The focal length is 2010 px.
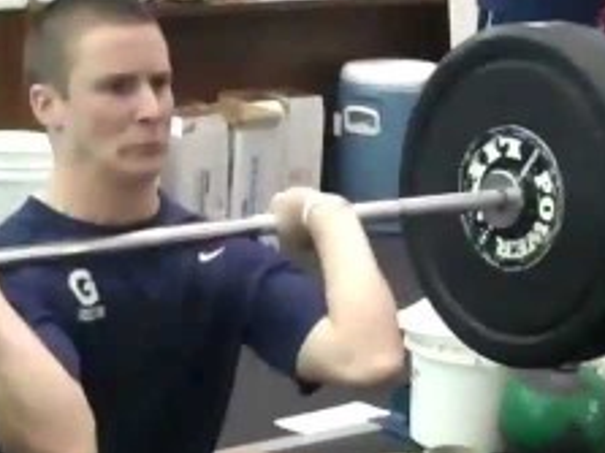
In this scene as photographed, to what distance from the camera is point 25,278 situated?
2.04 metres

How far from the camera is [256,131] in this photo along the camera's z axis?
5.05m

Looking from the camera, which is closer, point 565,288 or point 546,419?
point 565,288

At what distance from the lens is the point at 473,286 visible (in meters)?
2.34

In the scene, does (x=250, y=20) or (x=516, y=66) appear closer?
(x=516, y=66)

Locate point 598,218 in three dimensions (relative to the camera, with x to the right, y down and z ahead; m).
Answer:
(0.31, -0.01, 2.15)

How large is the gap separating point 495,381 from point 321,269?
1.32 meters

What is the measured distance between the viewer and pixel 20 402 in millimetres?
1873

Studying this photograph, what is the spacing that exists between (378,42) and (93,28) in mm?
3584

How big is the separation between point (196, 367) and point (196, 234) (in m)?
0.24

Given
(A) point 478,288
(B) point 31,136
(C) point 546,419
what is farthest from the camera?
(B) point 31,136

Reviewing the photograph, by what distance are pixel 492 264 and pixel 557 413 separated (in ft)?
3.29

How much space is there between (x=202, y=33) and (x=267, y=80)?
0.25m

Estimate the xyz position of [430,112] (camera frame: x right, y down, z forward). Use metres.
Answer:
(0.15, -0.13, 2.39)

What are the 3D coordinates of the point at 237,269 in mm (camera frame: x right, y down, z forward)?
(-71, 47, 2171)

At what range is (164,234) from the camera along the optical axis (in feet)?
6.41

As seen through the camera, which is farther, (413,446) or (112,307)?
(413,446)

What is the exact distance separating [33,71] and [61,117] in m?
0.08

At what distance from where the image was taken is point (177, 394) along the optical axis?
2152 mm

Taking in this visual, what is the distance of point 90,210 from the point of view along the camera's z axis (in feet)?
6.86

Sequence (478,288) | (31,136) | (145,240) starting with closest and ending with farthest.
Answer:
(145,240) < (478,288) < (31,136)

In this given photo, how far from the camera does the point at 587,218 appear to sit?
2.16m

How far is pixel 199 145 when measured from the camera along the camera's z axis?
4.92 m
